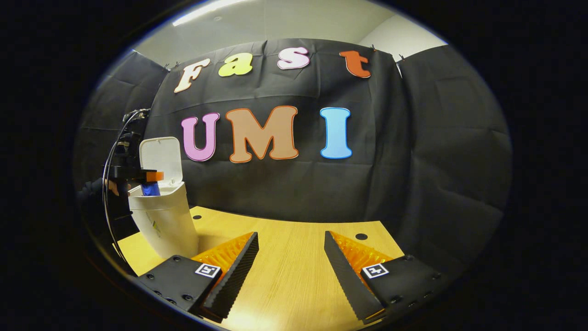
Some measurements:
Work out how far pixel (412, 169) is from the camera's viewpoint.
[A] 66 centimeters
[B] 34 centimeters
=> [A] 66 centimeters
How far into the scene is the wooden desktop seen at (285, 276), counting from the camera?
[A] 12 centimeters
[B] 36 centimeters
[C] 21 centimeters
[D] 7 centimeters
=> [B] 36 centimeters
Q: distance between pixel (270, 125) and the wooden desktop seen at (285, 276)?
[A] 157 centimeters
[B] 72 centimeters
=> [B] 72 centimeters
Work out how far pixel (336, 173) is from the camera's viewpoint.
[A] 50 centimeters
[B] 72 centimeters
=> [B] 72 centimeters
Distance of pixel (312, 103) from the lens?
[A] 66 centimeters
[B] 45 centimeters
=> [A] 66 centimeters
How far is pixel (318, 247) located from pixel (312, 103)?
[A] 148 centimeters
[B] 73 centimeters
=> [B] 73 centimeters
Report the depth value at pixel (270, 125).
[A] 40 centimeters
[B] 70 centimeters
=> [B] 70 centimeters
